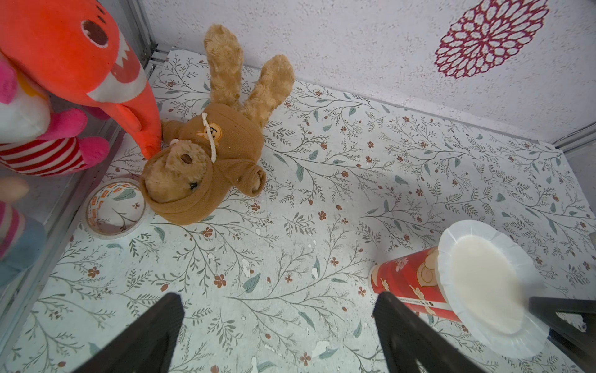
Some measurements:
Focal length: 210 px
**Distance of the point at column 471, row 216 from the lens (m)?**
0.437 m

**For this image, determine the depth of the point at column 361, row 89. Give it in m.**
0.542 m

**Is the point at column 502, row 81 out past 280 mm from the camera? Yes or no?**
Yes

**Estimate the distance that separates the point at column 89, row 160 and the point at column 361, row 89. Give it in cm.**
57.7 cm

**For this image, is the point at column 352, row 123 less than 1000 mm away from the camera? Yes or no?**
Yes

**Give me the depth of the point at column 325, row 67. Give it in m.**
0.510 m

